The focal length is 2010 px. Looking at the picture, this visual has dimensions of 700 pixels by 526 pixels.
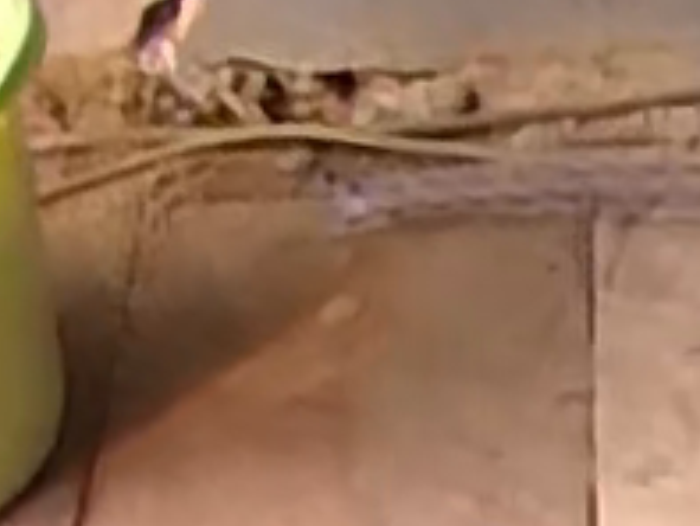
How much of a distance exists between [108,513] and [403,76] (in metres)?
0.344

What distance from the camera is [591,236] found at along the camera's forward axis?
1180mm

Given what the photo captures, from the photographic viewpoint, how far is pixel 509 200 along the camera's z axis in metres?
1.196

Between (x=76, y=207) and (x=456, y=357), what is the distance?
256 mm

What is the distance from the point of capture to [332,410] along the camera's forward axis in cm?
113.8

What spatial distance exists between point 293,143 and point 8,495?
287 millimetres

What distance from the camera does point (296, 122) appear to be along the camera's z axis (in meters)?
1.272

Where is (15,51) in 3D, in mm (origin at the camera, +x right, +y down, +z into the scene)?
(-161, -103, 980)

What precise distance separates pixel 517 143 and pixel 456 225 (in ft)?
0.252

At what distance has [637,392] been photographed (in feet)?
3.716

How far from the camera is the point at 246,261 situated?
1197 millimetres

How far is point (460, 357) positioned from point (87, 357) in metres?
0.212

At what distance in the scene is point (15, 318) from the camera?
1027mm

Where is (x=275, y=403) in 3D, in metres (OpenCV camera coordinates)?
(-0.042, 0.079, 1.137)

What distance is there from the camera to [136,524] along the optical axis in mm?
1102

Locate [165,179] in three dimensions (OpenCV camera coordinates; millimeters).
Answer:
(-112, -51, 1226)

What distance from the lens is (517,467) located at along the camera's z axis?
3.651 ft
